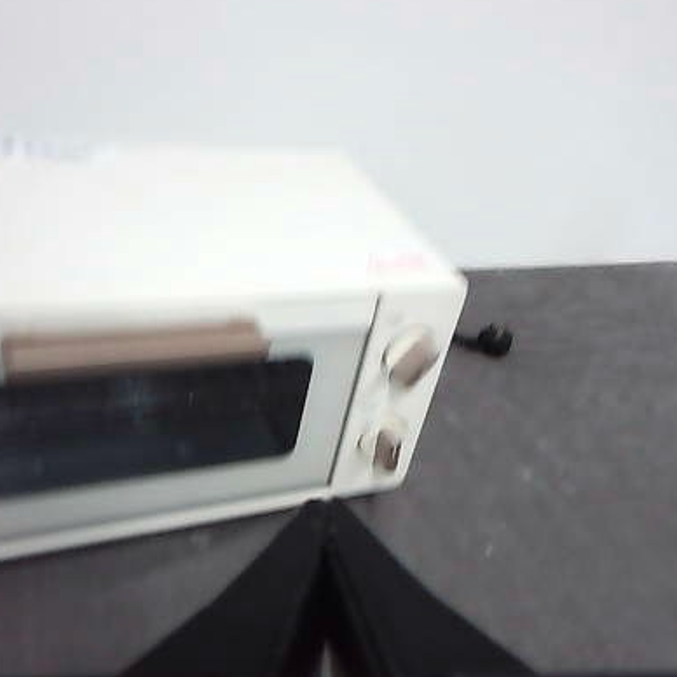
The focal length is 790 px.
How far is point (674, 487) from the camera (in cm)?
70.6
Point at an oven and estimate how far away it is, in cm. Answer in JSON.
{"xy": [121, 356], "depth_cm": 40.0}
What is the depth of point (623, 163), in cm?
97.5
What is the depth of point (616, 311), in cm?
96.1
